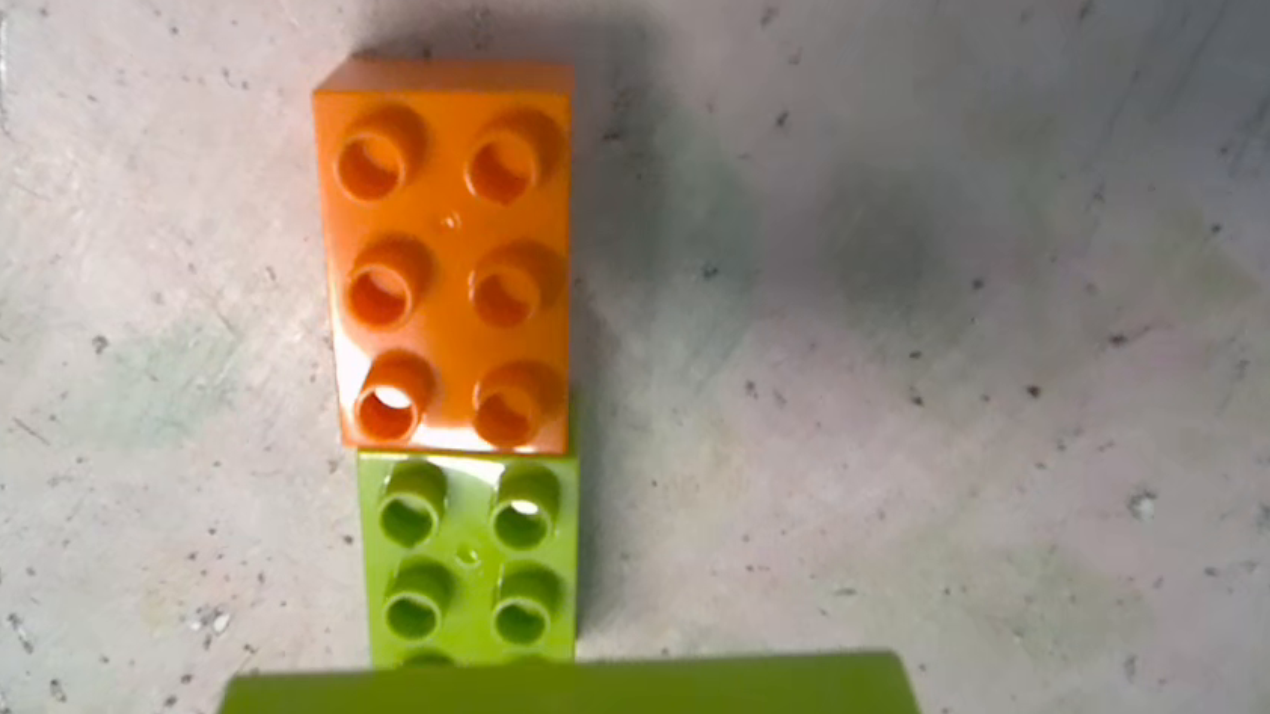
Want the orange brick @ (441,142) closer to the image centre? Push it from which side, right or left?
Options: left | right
left
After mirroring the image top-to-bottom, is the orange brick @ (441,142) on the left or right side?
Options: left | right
left
